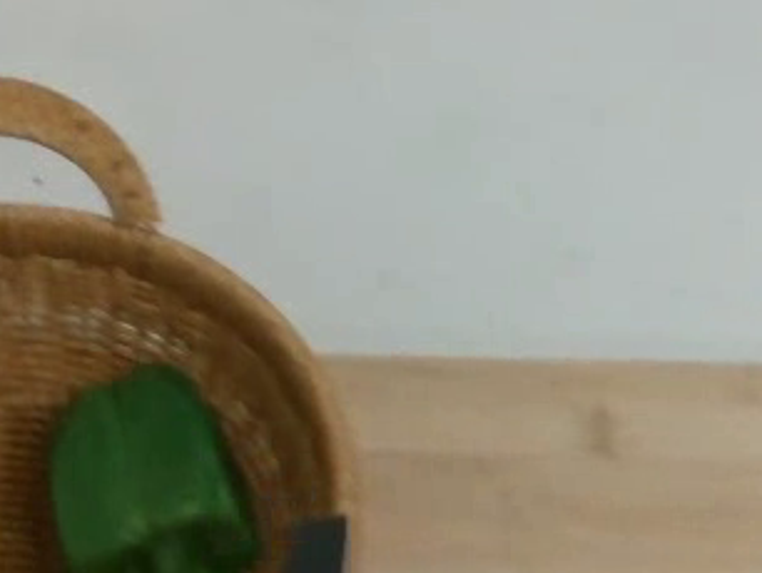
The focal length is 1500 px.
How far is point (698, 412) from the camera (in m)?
0.62
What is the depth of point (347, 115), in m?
0.71
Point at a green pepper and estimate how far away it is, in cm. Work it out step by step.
Pixel: (158, 529)
Opposite edges: (55, 519), (234, 464)
Apparent size = √((234 − 55)² + (519 − 464)²) = 187 px
Physical size ≈ 6.2 cm
Depth = focal length × physical size ÷ apparent size = 1500 × 6.2 ÷ 187 = 49.7 cm
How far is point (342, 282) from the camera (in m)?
0.66
